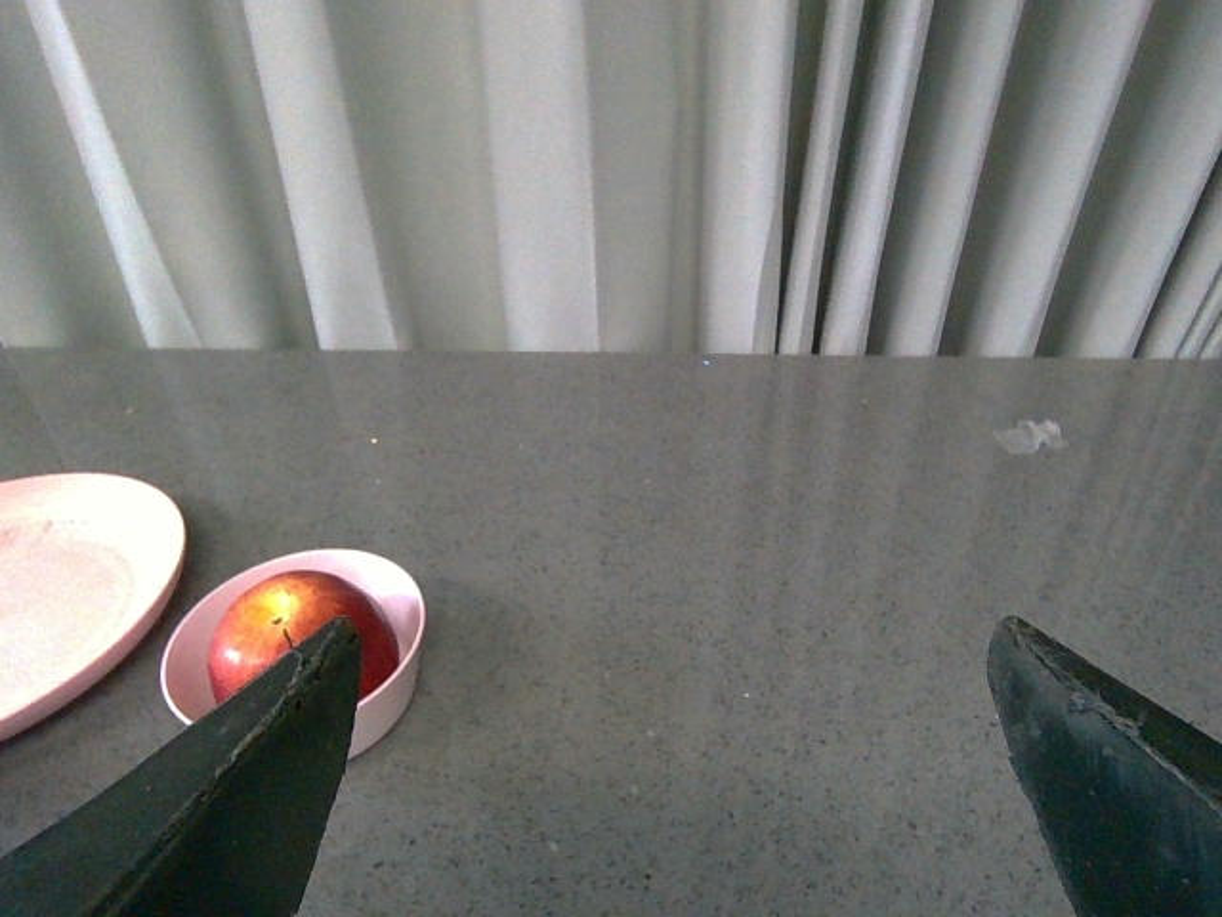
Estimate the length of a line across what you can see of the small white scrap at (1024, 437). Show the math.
Actual span ≈ 5.2 cm
Edges: (995, 437), (1062, 437)
Span in pixels = 1062 - 995 = 67 px
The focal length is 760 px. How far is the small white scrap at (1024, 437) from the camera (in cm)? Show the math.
Distance from the camera = focal length × actual span / span in pixels = 760 × 5.2 / 67 = 59.0 cm
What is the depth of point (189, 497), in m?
0.530
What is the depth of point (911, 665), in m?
0.393
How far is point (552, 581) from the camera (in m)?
0.450
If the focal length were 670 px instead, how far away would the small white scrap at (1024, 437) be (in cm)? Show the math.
Distance from the camera = focal length × actual span / span in pixels = 670 × 5.2 / 67 = 52.0 cm
